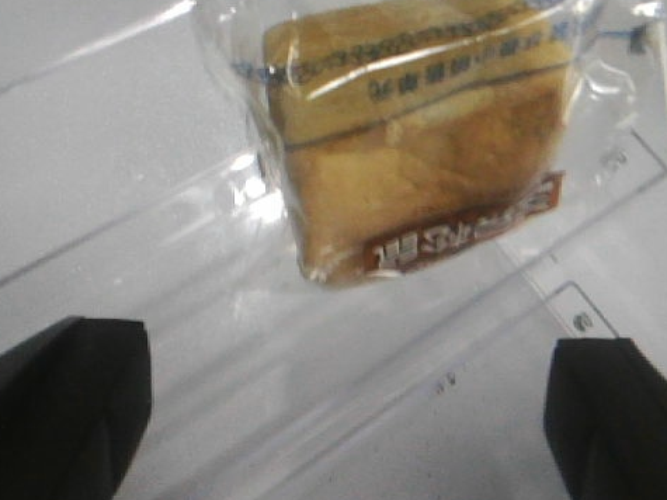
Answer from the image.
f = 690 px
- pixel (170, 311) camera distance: 32.4 cm
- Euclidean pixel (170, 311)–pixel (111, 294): 2.8 cm
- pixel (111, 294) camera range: 32.6 cm
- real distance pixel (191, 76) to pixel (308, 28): 23.7 cm
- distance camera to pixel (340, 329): 32.4 cm
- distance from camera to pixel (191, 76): 37.5 cm
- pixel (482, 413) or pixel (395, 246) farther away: pixel (482, 413)
